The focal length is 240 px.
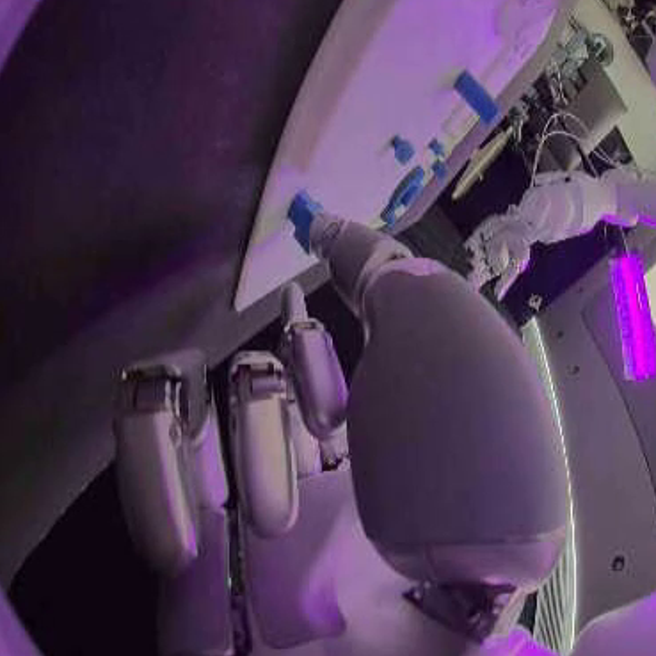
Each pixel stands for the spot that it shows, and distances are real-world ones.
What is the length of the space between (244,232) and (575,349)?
2650 mm

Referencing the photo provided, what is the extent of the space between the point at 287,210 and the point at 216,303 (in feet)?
0.24

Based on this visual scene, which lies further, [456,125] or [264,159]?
[456,125]

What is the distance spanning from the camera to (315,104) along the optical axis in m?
0.09

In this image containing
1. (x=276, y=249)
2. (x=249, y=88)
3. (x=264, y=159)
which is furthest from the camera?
(x=276, y=249)

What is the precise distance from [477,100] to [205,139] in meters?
0.17

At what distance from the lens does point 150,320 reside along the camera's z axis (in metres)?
0.12

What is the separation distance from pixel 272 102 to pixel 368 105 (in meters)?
0.05

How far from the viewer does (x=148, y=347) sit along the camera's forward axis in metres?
0.13

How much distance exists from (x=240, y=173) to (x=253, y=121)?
0.02 meters

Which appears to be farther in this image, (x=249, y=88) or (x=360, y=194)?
(x=360, y=194)

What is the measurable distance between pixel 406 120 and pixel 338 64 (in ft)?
0.26

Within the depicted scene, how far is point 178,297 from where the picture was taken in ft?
0.42

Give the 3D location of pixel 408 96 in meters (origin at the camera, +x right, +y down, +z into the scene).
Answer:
(0.043, -0.108, 0.110)

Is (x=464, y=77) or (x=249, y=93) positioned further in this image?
(x=464, y=77)

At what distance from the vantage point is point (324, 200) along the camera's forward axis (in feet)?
0.54

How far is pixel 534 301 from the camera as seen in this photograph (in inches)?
88.05

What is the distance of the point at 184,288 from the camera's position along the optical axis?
0.13 meters

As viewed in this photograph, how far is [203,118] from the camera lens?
6.7 centimetres

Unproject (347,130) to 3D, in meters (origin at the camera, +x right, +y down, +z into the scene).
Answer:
(0.008, -0.078, 0.103)

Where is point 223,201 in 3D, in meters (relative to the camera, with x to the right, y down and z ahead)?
(-0.052, -0.048, 0.105)

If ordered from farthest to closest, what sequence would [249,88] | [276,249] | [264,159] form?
[276,249] > [264,159] > [249,88]

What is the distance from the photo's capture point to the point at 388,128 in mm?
126
